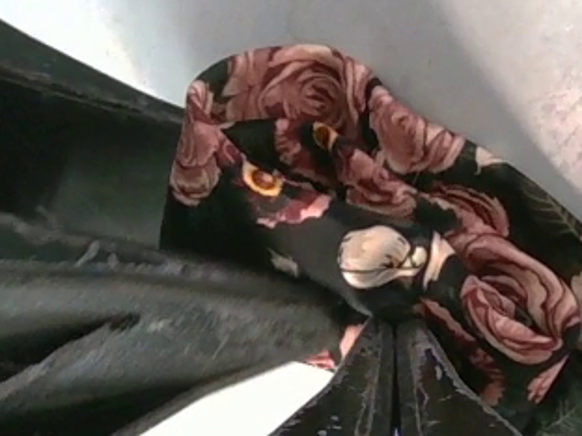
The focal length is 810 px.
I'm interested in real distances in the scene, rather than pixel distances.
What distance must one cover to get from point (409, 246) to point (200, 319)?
0.037m

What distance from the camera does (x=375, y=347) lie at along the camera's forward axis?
0.123 m

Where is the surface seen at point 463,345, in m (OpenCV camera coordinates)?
(0.029, 0.021, 0.131)

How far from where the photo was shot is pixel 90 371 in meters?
0.143

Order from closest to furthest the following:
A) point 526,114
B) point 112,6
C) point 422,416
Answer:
point 422,416
point 526,114
point 112,6

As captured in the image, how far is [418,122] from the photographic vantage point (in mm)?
144

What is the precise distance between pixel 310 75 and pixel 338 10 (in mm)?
15

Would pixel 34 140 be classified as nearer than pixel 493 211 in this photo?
No

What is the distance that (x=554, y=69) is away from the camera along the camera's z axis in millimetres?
122

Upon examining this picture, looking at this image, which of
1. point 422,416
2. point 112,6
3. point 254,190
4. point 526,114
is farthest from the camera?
point 112,6

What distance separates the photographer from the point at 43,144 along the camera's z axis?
160 millimetres

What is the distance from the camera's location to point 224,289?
13.4 centimetres

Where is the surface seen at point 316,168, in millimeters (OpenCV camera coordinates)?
(5, -9, 152)

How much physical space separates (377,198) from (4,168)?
7.3cm

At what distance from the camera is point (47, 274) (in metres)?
0.126

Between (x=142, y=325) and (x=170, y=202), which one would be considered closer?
(x=142, y=325)

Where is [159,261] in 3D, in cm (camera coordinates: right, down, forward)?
(-2.0, 0.7, 13.2)

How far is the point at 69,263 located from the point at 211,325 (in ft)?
0.083

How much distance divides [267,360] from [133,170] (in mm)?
47

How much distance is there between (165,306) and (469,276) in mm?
50

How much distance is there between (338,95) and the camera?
0.151 m

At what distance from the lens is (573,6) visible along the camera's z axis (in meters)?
0.117

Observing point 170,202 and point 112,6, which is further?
point 112,6
